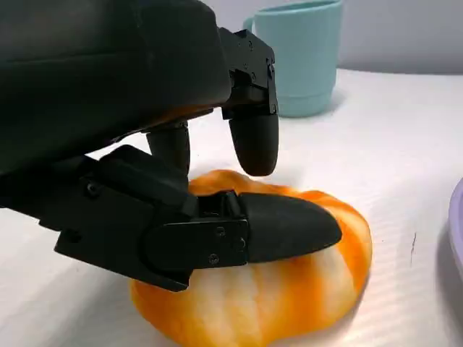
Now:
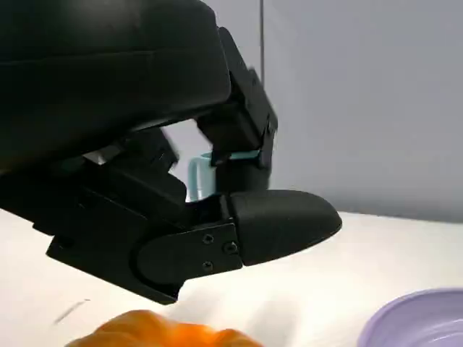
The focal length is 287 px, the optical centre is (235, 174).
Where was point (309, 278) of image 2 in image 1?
[383, 143]
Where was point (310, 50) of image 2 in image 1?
out of view
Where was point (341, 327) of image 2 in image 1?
[421, 187]
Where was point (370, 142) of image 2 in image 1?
out of view
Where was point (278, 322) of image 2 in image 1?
[351, 182]
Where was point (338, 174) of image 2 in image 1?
[425, 26]
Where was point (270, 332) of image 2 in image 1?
[343, 191]
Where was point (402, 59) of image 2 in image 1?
out of view
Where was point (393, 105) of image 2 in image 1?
out of view
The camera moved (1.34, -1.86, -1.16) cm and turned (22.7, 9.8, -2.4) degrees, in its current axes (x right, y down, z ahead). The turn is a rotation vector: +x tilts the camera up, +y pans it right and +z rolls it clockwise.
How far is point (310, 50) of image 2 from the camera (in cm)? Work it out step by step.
In image 1: out of view, so can't triangulate
Depth by eye ≈ 38.0 cm
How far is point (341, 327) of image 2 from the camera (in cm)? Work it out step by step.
In image 1: (421, 187)
Lens distortion: small
Corrected for the turn = (421, 187) rotated by (-22.7, -9.8, 2.4) degrees = (369, 310)
Shift in x = 369 - 341 = 28 px
Pixels from centre = 369 - 235 = 134 px
Depth = (focal length · move right - pixels from centre · move ahead) / shift = (287 · 1.34 - 134 · (-1.16)) / 28 = (384.58 - (-155.44)) / 28 = 540.02 / 28 = 19.3 cm
